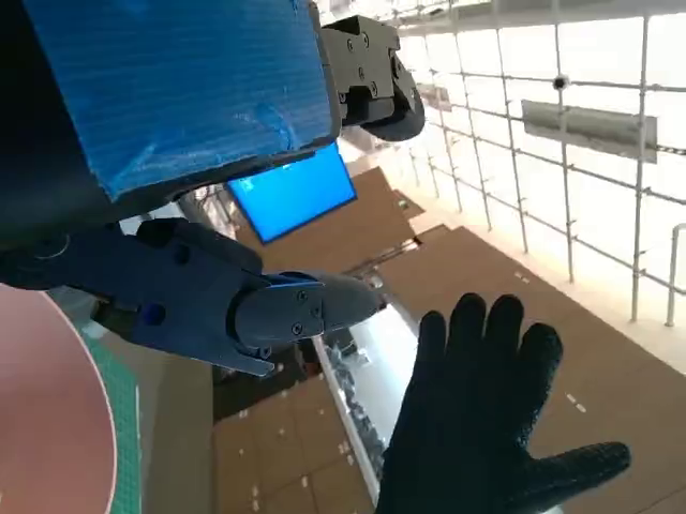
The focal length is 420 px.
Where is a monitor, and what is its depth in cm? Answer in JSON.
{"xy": [282, 198], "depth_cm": 135.7}
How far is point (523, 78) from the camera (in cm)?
329.4
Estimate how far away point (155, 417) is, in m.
2.053
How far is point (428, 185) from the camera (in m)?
5.345
